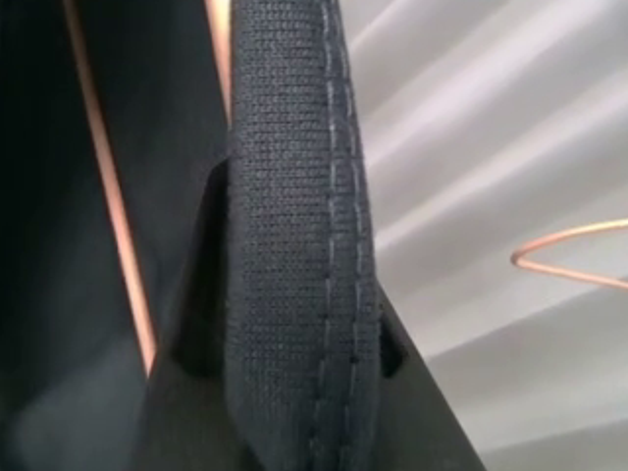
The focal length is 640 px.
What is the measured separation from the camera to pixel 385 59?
139.8cm

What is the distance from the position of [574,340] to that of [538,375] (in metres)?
0.101

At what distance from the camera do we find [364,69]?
1426 mm

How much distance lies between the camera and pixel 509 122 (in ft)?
4.001

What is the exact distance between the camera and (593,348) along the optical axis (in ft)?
3.758

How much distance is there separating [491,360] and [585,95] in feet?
1.670

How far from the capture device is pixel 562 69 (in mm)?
1135

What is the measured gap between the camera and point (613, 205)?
3.602 feet

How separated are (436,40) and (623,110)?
391 mm

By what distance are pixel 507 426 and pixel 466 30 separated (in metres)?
0.747

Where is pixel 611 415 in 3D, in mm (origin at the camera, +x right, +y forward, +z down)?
(461, 1108, 282)

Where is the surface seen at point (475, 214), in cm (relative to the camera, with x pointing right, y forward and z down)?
(30.0, 127.9, -4.1)

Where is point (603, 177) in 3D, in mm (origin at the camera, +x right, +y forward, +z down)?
(457, 1104, -95)

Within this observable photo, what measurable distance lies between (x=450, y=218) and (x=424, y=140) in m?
0.171

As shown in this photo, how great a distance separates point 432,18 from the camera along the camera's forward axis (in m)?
1.301

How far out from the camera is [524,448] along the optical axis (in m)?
1.208

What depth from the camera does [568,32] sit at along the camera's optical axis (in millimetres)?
1118
